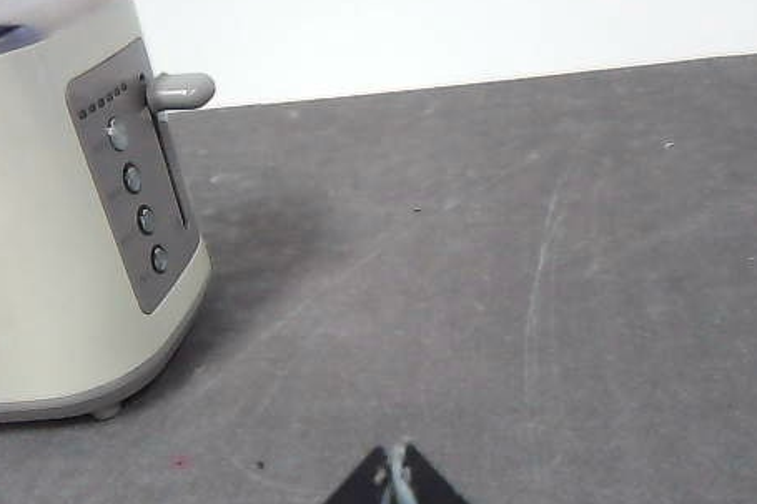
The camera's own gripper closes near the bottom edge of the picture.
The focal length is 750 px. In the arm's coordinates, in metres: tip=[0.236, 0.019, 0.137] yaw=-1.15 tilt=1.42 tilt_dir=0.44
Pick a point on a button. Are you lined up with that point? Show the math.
Button: at (117, 135)
Where the gripper would land if lowered straight down: below the picture
Offset right in the picture ≈ -0.124 m
Offset up in the picture ≈ 0.235 m
Picture right, in the arm's axes = (cos(yaw), sin(yaw)) = (cos(-1.15), sin(-1.15)) = (0.408, -0.913)
Picture up, in the arm's axes = (-sin(yaw), cos(yaw)) = (0.913, 0.408)
Move = offset right × picture right + offset up × picture up = -0.124 × (0.408, -0.913) + 0.235 × (0.913, 0.408) = (0.164, 0.209) m
New position = tip + move = (0.236, 0.019) + (0.164, 0.209) = (0.400, 0.228) m
Length of the move = √(0.164² + 0.209²) = 0.266 m
Lined up (within 0.02 m)? 0.266 ≥ 0.02, so no
